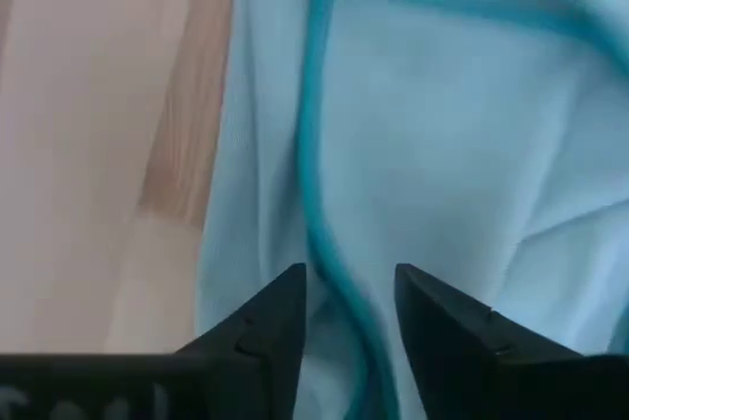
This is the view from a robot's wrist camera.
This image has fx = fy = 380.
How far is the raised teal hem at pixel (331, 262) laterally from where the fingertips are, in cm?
left by 0.5 cm
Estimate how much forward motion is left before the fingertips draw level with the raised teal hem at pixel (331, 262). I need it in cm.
1.3 cm
